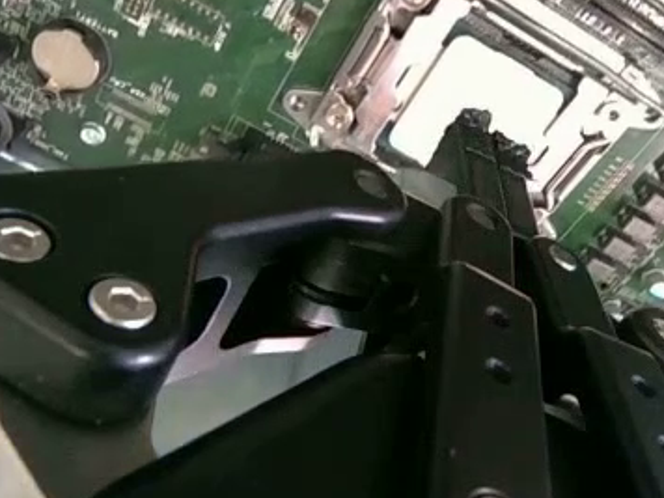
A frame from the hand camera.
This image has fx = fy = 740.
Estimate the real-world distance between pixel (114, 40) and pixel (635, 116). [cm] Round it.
16 centimetres.
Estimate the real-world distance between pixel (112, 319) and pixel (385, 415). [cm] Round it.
3 centimetres.
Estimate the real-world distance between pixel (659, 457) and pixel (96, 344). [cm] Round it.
6 centimetres.
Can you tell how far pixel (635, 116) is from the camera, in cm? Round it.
22 centimetres.
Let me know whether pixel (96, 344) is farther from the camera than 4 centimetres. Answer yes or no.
Yes.
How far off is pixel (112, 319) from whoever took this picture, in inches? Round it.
3 inches.
